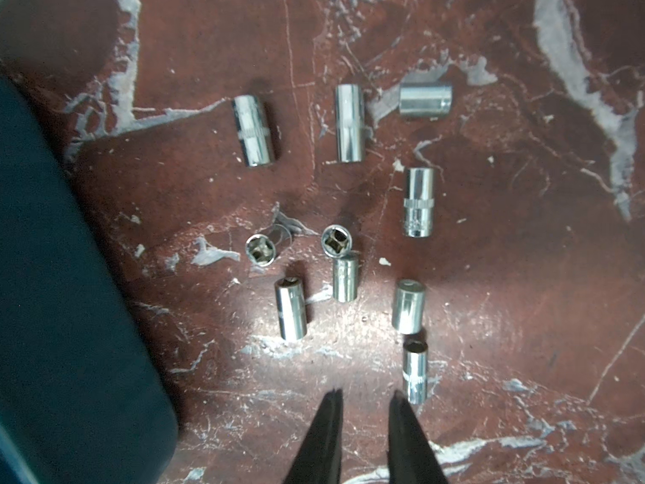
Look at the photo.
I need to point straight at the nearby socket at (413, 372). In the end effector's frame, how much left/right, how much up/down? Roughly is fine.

right 23 mm, then down 22 mm

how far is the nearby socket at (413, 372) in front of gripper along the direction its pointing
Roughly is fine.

32 mm

